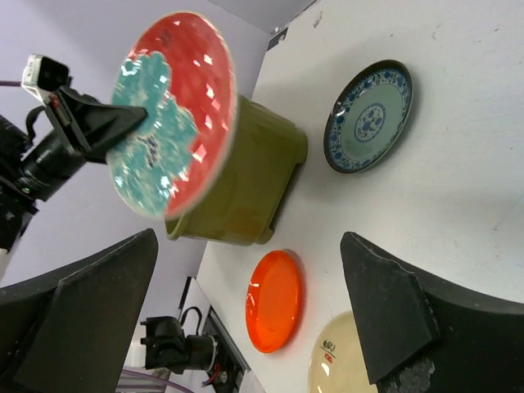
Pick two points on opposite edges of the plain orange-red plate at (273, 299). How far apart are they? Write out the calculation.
Actual span ≈ 14.6 cm
Edge pixels: (273, 251), (273, 350)
Apparent span = 350 − 251 = 99 px
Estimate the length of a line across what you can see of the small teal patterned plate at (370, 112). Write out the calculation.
Actual span ≈ 14.8 cm
Edge pixels: (340, 172), (396, 62)
Apparent span = √((396 − 340)² + (172 − 62)²) = 123 px
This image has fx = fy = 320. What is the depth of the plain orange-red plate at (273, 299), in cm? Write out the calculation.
Depth = focal length × actual span / apparent span = 320 × 14.6 / 99 = 47.2 cm
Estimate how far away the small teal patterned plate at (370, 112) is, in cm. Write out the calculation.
Depth = focal length × actual span / apparent span = 320 × 14.8 / 123 = 38.5 cm
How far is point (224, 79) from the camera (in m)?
0.277
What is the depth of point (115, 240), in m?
0.830
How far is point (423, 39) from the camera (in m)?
0.373
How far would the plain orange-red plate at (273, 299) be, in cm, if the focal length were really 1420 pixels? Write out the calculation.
Depth = focal length × actual span / apparent span = 1420 × 14.6 / 99 = 209.4 cm
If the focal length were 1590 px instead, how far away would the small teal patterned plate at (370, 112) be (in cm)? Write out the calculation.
Depth = focal length × actual span / apparent span = 1590 × 14.8 / 123 = 191.3 cm
